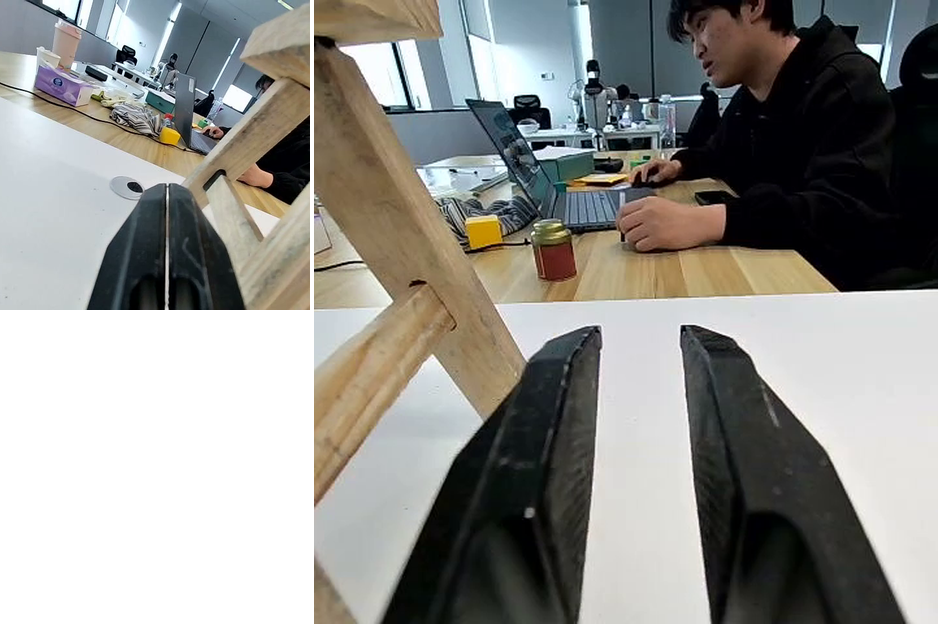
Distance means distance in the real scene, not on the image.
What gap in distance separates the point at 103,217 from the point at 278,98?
0.21 metres

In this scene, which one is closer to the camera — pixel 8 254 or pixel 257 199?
pixel 8 254

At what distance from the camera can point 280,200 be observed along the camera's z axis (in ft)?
2.15

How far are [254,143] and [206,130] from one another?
0.93 metres

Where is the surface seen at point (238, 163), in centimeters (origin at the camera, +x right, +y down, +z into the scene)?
(6.0, 0.6, 13.8)

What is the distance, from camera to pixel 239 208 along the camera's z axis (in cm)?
10.7

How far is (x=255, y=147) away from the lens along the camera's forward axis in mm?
133

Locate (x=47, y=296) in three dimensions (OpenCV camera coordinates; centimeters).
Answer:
(-8.1, 10.6, 14.2)

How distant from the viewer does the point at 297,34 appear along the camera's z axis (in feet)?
0.31

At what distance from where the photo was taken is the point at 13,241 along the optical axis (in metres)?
0.17

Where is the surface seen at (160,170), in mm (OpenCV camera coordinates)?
(12, 33, 402)

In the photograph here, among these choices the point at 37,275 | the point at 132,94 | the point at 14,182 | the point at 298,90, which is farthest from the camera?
the point at 132,94

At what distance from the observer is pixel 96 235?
0.21 meters

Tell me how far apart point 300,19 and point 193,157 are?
530 millimetres

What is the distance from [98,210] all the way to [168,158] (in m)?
0.31

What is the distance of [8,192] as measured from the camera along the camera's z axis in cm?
20.9

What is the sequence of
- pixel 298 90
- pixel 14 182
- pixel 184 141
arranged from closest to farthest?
pixel 298 90, pixel 14 182, pixel 184 141

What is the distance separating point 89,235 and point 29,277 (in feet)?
0.20

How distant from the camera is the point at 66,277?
0.16 metres

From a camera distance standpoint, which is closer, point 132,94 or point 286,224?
point 286,224

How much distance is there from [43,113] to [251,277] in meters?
0.48

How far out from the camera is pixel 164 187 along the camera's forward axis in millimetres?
87

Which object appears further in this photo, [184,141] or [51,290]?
[184,141]
